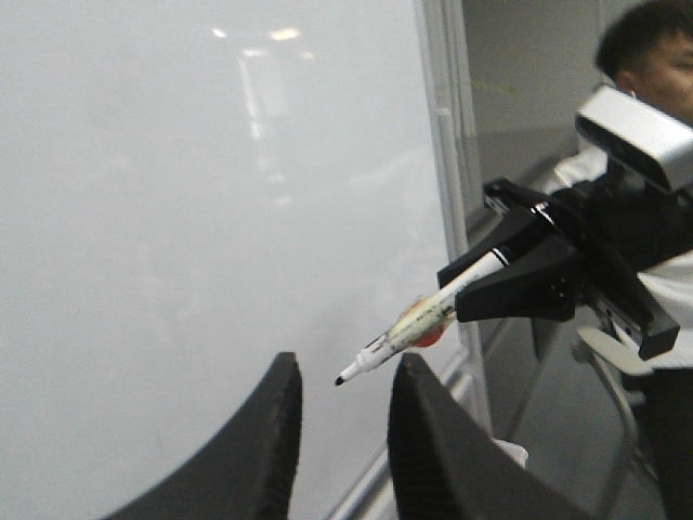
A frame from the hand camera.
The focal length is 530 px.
<question>Say whether the point at (x=117, y=399) sits closer to the lens than the whiteboard @ (x=207, y=217) does. Write 1 for yes and 0 for no.</question>
<answer>1</answer>
<question>depth from camera for the white-barrelled marker @ (x=428, y=316)
Use centimetres. Round it.</question>
<answer>32</answer>
<question>Could you estimate how far the point at (x=339, y=99) is from the camera in centimetres? Round it.</question>
<answer>48</answer>
<question>How far off is the point at (x=12, y=298) from whoever took this picture in centimetres? Round it.</question>
<answer>26</answer>
<question>What's the camera's distance to the point at (x=390, y=111) in centimetres? Round it.</question>
<answer>56</answer>
<question>What's the z-distance of the point at (x=344, y=83) from the camera in centimetres? Round it.</question>
<answer>49</answer>
<question>farther from camera: the point at (x=140, y=476) or the point at (x=417, y=358)?</question>
<answer>point at (x=140, y=476)</answer>
